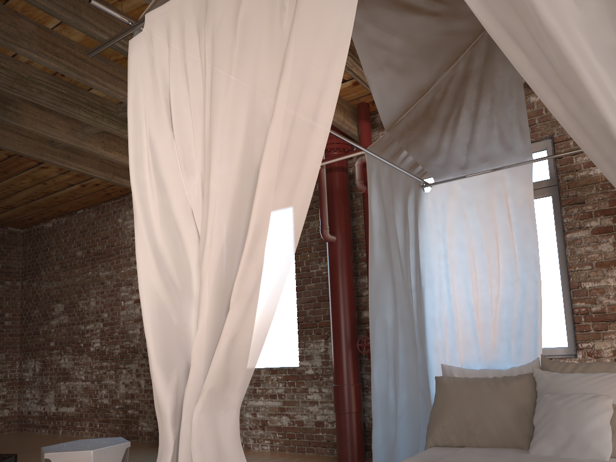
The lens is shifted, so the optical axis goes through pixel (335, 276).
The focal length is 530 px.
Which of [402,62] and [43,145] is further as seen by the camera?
[43,145]

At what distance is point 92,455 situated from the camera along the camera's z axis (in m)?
3.47

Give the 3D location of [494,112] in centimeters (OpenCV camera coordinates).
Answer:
(88, -91, 293)

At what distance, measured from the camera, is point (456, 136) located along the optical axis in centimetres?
306

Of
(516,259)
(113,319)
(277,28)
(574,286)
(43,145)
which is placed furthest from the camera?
(113,319)

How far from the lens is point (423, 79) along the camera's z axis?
104 inches

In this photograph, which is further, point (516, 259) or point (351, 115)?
point (351, 115)

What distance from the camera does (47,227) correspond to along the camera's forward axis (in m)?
8.63

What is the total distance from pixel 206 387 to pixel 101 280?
702 centimetres

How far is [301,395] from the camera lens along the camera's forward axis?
5.51 meters

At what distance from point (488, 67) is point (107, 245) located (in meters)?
6.44

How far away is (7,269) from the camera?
883 centimetres

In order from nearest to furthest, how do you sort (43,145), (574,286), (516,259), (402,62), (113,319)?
(402,62) < (516,259) < (574,286) < (43,145) < (113,319)

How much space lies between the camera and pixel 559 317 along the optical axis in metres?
4.27

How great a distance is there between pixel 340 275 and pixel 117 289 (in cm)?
394

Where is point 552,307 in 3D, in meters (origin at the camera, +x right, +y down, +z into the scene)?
(1.77, 0.25, 4.30)

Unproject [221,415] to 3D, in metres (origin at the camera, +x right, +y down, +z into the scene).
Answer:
(-0.30, 0.37, 1.42)

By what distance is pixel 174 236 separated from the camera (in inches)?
59.2

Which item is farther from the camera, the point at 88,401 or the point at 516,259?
the point at 88,401

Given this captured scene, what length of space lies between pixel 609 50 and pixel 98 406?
25.9 ft

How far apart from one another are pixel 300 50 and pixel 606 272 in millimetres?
3548

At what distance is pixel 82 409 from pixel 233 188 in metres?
7.48

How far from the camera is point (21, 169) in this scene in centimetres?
651
